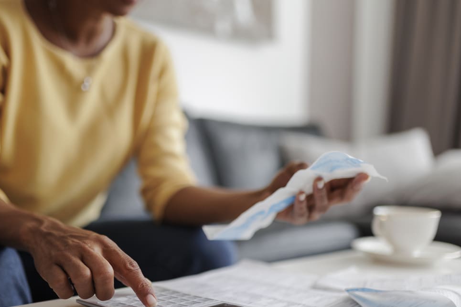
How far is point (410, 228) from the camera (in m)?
0.931
